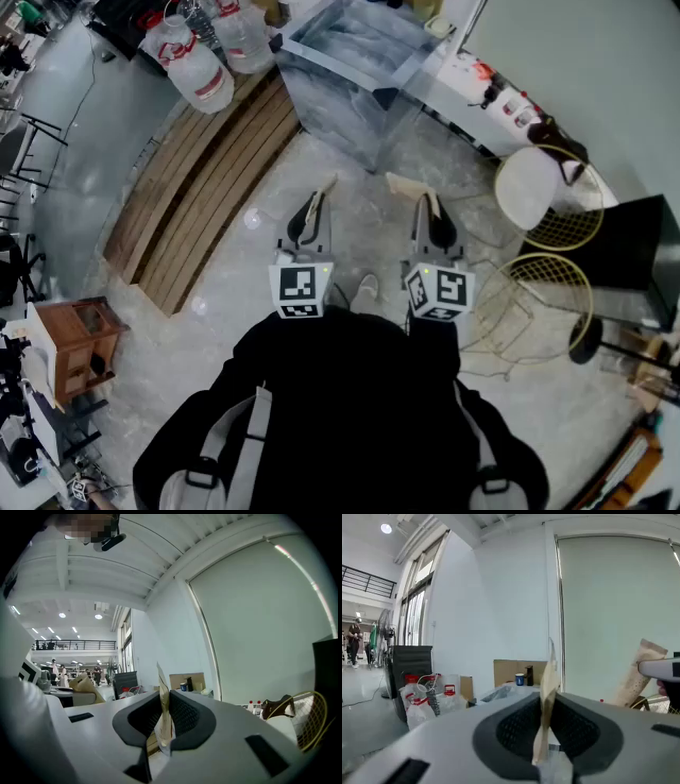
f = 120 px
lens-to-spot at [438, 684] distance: 1379 millimeters
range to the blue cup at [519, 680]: 998 millimeters
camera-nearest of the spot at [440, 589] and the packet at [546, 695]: The packet at [546, 695]
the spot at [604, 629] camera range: 889 millimeters
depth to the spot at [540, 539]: 1008 millimeters
